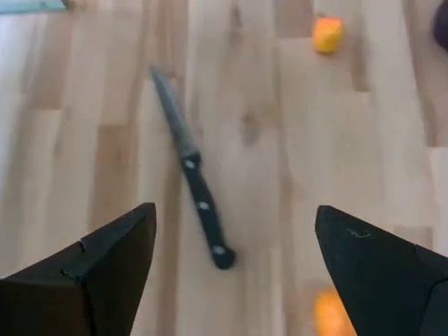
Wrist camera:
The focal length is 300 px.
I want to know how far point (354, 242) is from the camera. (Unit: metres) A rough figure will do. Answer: It's 0.08 metres away.
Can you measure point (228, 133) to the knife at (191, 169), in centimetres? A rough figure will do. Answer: I'd say 5 centimetres.
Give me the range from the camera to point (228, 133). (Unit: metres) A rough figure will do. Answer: Its depth is about 0.29 metres.
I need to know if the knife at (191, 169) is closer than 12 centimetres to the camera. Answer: No
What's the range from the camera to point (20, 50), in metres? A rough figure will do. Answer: It's roughly 0.33 metres from the lens.
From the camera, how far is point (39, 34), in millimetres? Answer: 332 millimetres from the camera.
